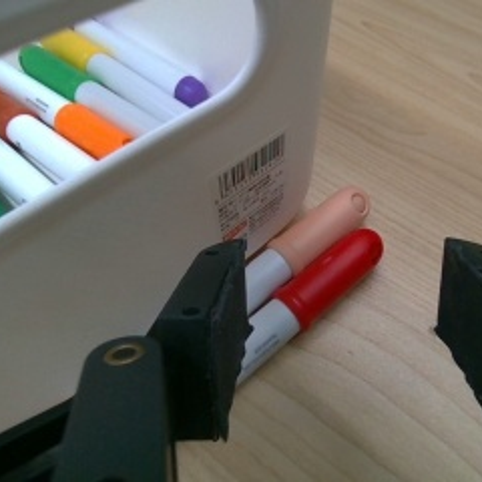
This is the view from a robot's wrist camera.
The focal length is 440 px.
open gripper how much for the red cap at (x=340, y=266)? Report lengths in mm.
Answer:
15
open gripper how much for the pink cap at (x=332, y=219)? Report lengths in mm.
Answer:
15
